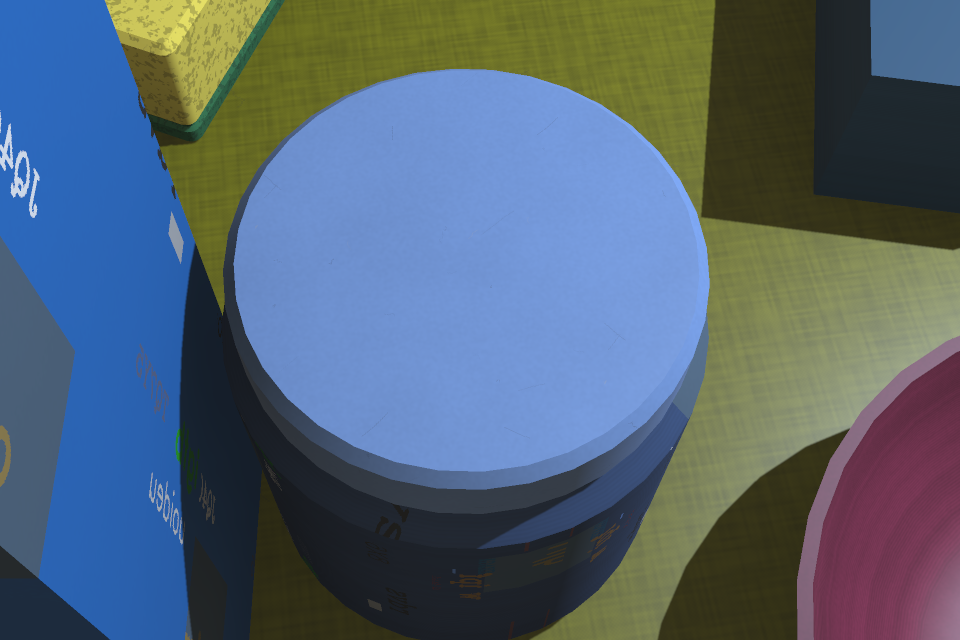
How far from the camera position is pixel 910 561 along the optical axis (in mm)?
250

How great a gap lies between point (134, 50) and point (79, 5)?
150 millimetres

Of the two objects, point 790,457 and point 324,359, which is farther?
point 790,457

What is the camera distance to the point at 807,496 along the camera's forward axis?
266 millimetres

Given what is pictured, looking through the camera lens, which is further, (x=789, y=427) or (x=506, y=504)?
(x=789, y=427)

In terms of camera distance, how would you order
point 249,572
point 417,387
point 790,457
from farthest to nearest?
point 790,457 → point 249,572 → point 417,387

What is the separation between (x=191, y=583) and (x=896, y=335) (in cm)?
18.0

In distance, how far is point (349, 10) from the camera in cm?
33.0

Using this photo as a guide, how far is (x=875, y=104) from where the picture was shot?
270mm

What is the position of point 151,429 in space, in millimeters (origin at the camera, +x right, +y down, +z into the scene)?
(-47, 16, 168)

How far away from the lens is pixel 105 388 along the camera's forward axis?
145mm

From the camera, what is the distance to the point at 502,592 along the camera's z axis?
20.8cm

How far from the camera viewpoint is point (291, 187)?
18.9cm

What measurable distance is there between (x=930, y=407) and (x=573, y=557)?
0.094m

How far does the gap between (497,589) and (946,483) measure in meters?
0.111

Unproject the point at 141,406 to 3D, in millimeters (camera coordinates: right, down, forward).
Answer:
(-47, 12, 162)

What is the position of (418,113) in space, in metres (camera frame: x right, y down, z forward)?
(-0.010, -0.035, 0.196)

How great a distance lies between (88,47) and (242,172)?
0.165 metres

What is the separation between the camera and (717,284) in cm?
29.1

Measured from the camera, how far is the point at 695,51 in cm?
32.6

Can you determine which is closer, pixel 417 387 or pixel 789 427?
pixel 417 387

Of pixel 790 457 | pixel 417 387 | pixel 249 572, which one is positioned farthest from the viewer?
pixel 790 457

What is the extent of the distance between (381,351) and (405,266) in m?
0.015
